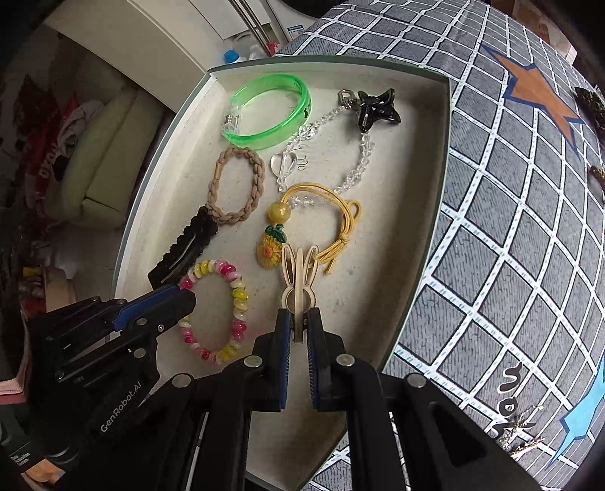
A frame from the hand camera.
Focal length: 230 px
**Question:** How much distance separates the camera from the spot at pixel <219, 142>, in inches? Digits only.
**Answer:** 7.0

**Question:** In three-dimensional space, how far apart are the spot at pixel <236, 279> and the spot at pixel <427, 415>, in inches? Digits only.
**Answer:** 5.1

**Question:** At what distance from the camera does the spot at pixel <460, 192> appear, in inches? Digits only.
**Answer:** 4.6

